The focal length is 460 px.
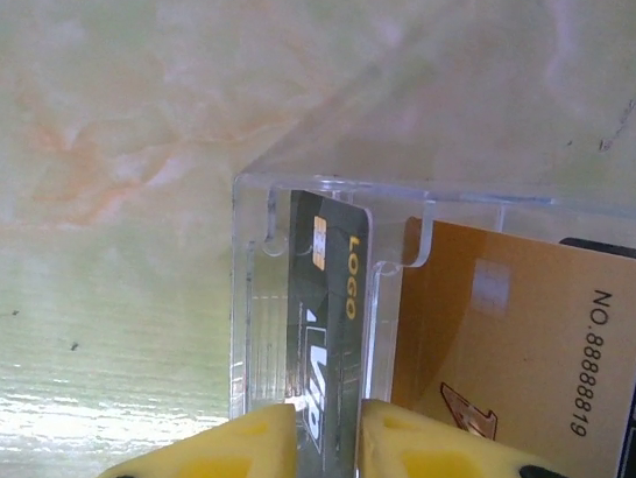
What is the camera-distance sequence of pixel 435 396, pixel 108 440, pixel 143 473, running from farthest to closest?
pixel 108 440, pixel 435 396, pixel 143 473

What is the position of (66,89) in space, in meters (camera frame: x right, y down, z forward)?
(-0.061, -0.037, 0.110)

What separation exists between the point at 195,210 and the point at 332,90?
0.050m

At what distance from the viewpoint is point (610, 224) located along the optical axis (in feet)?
0.509

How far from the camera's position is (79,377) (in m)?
0.123

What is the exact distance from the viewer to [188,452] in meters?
0.070

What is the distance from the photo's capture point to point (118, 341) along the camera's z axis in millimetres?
124

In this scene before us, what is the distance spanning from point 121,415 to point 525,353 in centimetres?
10.9

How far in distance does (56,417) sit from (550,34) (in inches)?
7.16

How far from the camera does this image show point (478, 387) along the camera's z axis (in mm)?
93

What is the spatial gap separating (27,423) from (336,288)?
10.0cm

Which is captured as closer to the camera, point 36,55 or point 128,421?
point 36,55

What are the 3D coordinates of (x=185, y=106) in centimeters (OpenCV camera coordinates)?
(-3.4, -3.4, 11.7)

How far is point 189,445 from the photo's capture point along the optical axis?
0.236 ft

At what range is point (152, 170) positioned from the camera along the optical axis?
118 mm

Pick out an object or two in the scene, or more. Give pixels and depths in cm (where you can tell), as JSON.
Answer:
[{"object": "black card", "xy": [332, 302], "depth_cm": 8.6}, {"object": "clear rack", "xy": [384, 192]}, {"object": "orange-tan card", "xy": [513, 337], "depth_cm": 8.6}]

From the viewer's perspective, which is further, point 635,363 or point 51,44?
point 51,44

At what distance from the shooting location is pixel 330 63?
12.4cm
